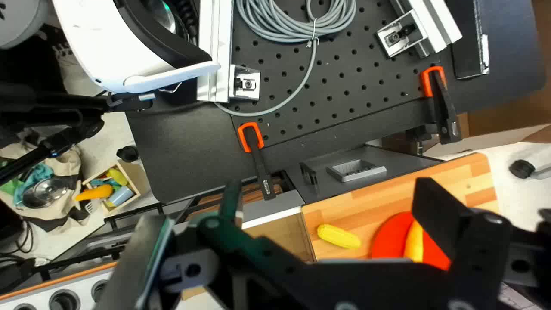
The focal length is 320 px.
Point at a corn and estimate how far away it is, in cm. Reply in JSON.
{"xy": [332, 234], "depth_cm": 63.3}
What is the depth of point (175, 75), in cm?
34.4
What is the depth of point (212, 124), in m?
0.451
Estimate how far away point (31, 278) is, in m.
0.700
